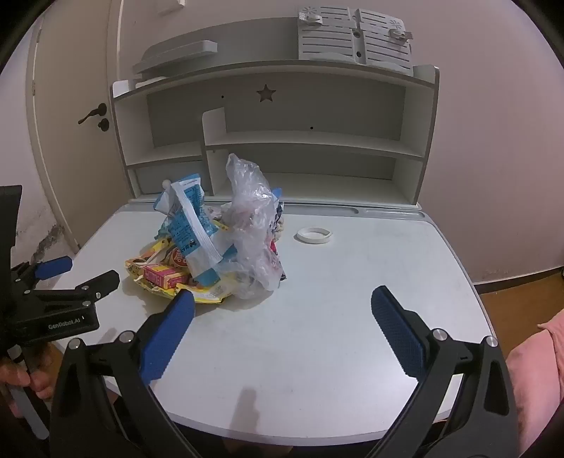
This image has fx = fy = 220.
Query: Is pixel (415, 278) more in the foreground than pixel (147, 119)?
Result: yes
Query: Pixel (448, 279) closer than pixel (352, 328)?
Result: no
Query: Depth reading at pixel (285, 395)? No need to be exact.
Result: about 17 centimeters
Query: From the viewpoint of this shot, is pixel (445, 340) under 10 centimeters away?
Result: yes
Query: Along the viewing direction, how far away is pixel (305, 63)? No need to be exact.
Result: about 31 centimeters
